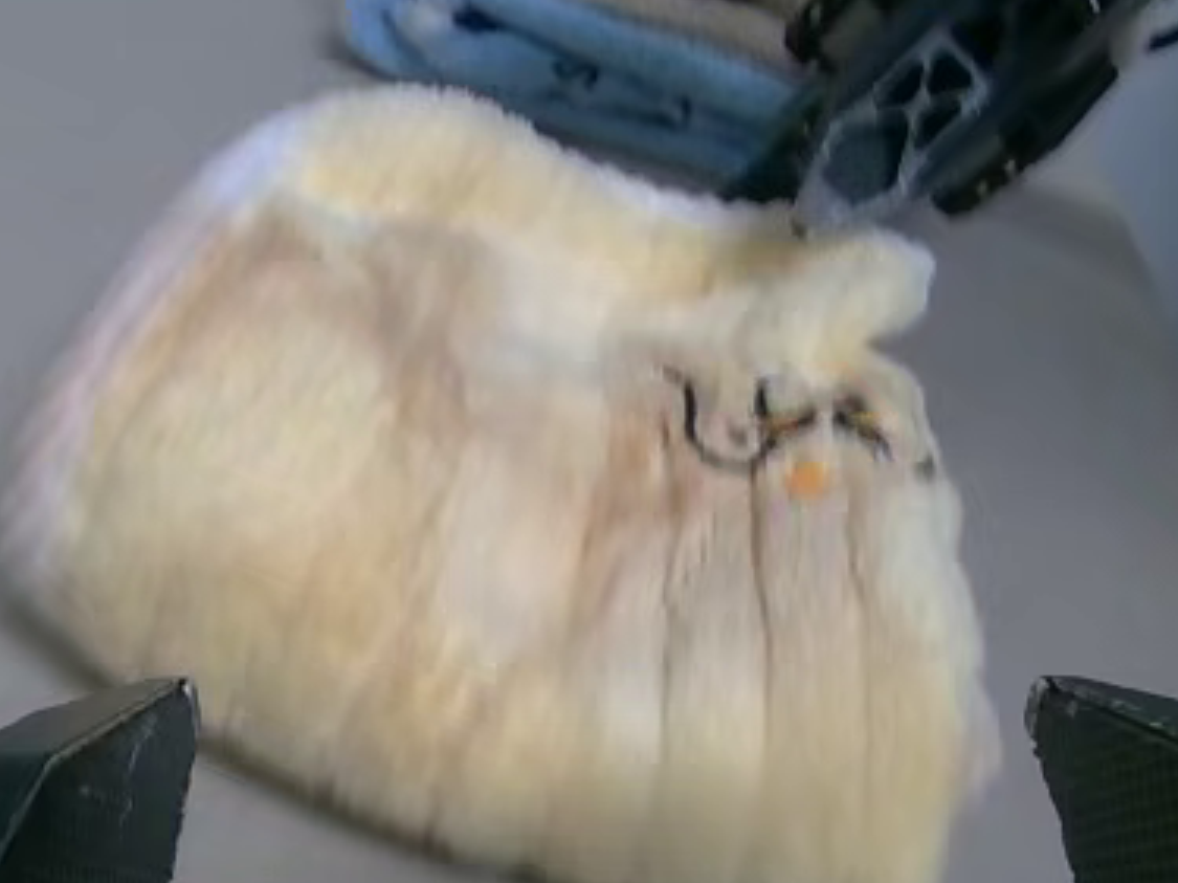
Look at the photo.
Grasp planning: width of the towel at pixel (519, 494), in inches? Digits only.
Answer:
5.0
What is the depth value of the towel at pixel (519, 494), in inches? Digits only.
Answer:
6.5
